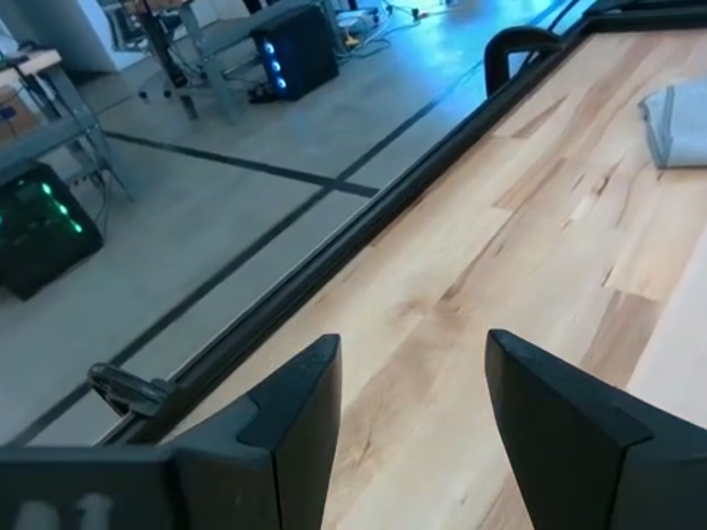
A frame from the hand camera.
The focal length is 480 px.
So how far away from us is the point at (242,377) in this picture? I'd say 34 cm.
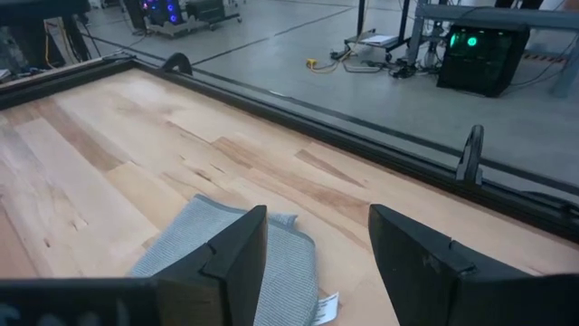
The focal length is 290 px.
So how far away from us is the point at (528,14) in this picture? I'd say 200 cm.
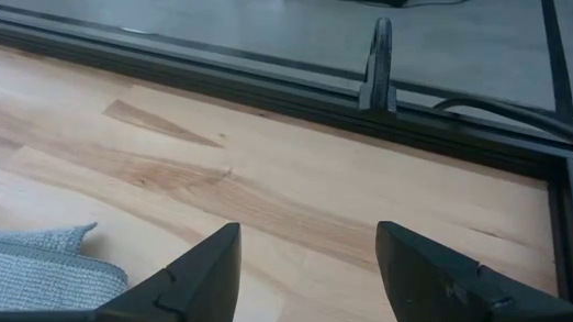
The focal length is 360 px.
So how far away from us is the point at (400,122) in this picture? I'd say 23 cm.
